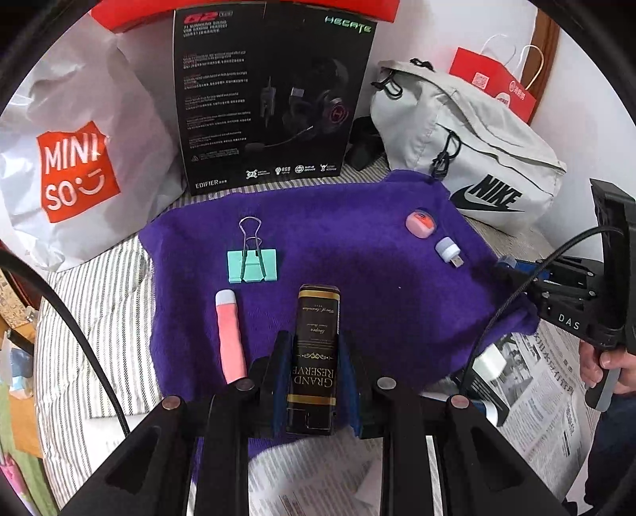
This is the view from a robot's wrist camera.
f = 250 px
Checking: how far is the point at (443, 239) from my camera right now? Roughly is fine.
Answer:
It's roughly 24 cm from the lens.
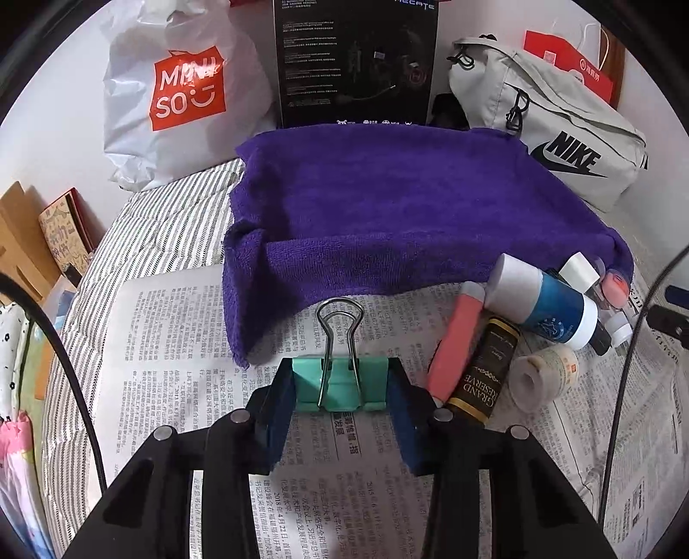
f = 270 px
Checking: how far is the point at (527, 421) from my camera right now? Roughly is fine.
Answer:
It's roughly 10 cm from the lens.
